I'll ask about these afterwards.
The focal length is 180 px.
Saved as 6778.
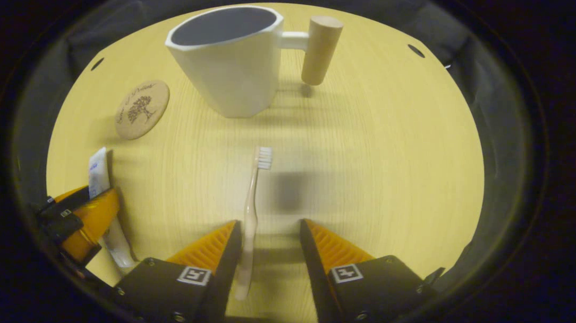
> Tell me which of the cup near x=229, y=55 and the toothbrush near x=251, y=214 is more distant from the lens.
the toothbrush
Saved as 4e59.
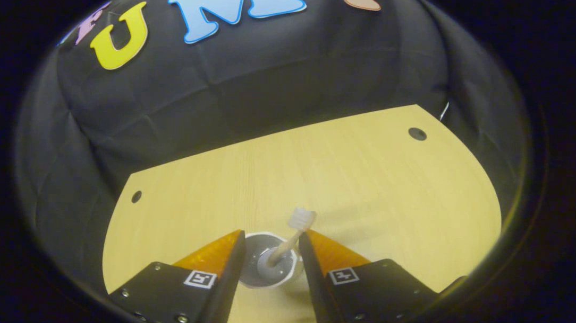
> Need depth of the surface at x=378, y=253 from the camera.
~0.216 m
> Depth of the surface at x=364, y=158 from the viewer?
~0.374 m
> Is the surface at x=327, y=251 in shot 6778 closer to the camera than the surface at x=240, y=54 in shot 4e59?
yes
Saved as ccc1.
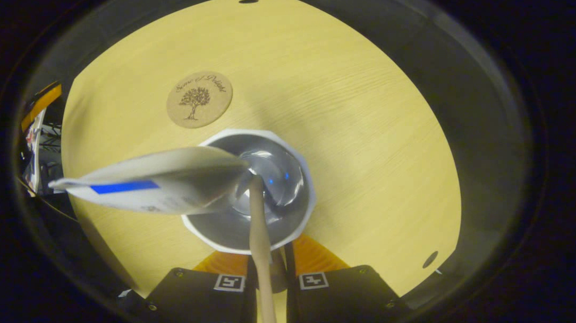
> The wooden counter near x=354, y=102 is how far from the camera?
~0.236 m
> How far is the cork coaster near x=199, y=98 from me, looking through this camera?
~0.196 m
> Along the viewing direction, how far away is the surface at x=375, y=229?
~0.220 m
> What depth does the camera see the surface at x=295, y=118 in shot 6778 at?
~0.161 m
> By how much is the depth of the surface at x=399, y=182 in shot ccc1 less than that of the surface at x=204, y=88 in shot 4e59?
0.210 m
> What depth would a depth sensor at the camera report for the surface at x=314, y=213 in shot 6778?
~0.144 m
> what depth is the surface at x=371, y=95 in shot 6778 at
~0.180 m
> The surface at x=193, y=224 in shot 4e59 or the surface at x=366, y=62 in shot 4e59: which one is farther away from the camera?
the surface at x=366, y=62 in shot 4e59
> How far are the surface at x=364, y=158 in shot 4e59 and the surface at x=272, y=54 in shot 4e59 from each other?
~0.390 m
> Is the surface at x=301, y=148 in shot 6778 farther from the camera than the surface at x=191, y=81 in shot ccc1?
no
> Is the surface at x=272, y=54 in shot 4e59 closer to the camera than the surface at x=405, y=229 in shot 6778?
no
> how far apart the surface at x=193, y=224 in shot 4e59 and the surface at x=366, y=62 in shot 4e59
~0.709 m
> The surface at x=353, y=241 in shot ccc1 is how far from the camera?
~0.215 m
